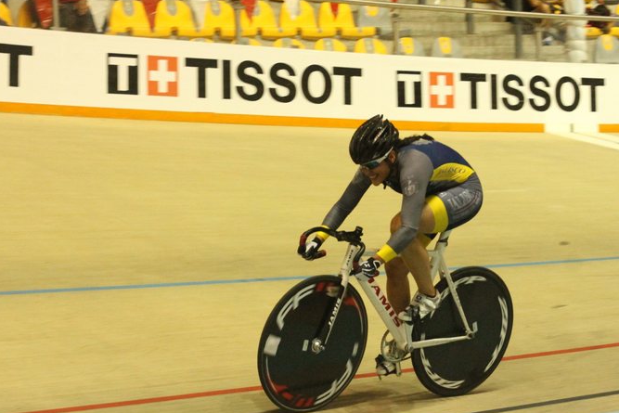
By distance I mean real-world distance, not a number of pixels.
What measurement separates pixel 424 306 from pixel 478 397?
0.53m

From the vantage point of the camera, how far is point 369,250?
10.4ft

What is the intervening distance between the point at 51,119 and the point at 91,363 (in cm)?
549

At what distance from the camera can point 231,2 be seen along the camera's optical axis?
9.40m

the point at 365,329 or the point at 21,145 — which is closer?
the point at 365,329

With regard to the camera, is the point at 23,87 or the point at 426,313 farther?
the point at 23,87

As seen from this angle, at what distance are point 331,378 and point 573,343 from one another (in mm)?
1707

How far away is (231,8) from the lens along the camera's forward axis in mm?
9454

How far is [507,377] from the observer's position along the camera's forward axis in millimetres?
3770

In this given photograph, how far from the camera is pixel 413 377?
3.76 metres

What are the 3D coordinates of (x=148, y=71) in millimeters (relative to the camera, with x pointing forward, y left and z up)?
(9145, 1810, 1509)

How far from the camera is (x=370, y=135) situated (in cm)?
307

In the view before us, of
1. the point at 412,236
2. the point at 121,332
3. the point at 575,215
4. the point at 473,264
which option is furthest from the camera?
the point at 575,215

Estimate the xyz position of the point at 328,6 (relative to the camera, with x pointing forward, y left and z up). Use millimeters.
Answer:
(9866, -225, 2430)

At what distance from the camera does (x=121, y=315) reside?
4.48 m

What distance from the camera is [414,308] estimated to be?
331cm

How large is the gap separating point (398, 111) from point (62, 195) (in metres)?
5.09

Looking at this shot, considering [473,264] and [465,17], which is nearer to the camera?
[473,264]

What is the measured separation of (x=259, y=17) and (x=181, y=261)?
484 cm

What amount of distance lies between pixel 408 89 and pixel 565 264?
4.84m

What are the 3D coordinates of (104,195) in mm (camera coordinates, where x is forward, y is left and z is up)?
(6731, 1690, 92)

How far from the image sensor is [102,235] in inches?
232

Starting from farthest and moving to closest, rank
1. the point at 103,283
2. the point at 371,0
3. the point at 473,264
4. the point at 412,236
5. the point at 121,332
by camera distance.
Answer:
the point at 371,0 → the point at 473,264 → the point at 103,283 → the point at 121,332 → the point at 412,236
